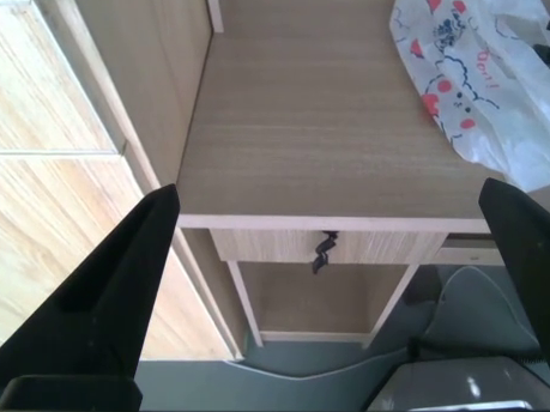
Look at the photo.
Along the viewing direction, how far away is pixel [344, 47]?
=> 57.4 centimeters
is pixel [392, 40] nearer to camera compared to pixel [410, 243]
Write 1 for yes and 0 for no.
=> 0
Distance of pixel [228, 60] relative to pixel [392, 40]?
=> 24.0 centimeters
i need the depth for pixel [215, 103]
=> 51.2 centimeters
